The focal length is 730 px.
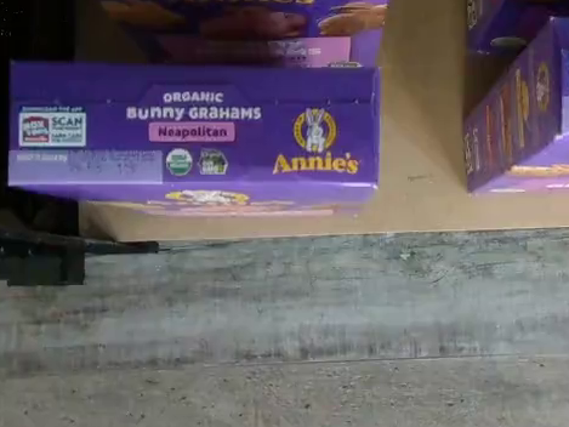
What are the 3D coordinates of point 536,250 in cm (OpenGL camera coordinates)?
(18.2, -2.7, -52.2)

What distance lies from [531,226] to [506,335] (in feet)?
0.317

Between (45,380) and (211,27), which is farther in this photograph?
(45,380)

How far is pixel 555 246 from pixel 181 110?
348mm

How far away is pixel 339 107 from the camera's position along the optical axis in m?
0.267

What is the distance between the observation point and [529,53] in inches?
11.82

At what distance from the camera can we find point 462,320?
521mm

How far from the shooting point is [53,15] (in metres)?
0.464

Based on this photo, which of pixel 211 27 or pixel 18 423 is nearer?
pixel 211 27

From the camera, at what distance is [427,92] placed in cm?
46.8

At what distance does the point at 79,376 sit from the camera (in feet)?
1.777

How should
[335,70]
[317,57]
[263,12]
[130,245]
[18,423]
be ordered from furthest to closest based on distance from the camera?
[18,423], [130,245], [317,57], [263,12], [335,70]

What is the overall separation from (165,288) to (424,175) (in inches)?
8.25

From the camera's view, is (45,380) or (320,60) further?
(45,380)

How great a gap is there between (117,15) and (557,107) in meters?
0.215

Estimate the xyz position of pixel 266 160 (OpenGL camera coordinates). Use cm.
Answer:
(-0.7, 1.9, -26.8)

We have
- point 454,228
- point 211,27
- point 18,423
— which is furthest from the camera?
point 18,423

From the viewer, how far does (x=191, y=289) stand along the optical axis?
21.34 inches

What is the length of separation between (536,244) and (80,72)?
1.197 feet

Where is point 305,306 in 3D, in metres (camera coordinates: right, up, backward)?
(0.015, -0.068, -0.533)

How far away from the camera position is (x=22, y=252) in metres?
0.454

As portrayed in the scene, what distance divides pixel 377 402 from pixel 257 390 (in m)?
0.087

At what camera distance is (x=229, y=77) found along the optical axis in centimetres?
27.1
